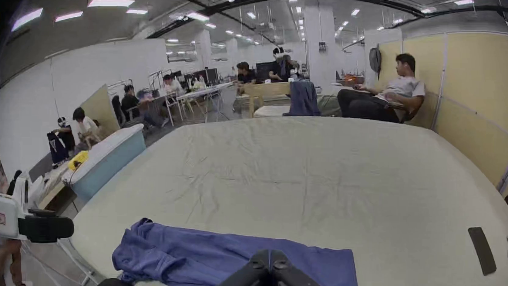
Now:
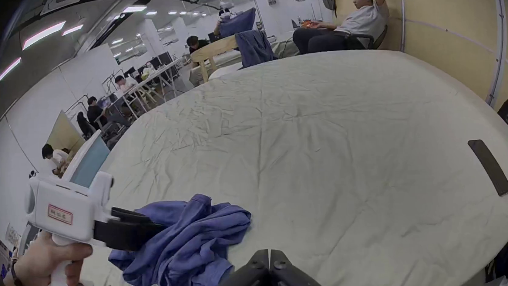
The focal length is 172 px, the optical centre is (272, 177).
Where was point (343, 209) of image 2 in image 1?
[362, 269]
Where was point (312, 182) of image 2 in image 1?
[343, 245]
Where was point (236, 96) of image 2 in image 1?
[284, 145]
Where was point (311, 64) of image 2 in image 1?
[352, 131]
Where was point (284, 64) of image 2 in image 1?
[329, 125]
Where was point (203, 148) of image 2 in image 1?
[252, 188]
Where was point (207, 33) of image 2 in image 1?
[255, 62]
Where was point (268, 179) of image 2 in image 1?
[309, 234]
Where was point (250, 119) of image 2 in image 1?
[296, 175]
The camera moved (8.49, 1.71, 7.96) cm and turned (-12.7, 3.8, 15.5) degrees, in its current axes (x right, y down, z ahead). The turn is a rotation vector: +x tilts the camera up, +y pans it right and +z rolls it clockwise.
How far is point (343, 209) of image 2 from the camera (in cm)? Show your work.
In image 1: (362, 269)
Lens distortion: too large to triangulate
Estimated depth ≈ 23.9 cm
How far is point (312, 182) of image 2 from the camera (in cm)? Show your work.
In image 1: (343, 245)
Lens distortion: too large to triangulate
Estimated depth ≈ 28.3 cm
